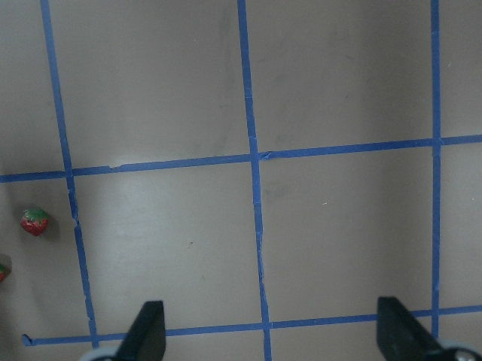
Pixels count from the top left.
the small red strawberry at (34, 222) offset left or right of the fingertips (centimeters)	left: 27.7
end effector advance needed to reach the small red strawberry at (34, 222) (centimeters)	27.5
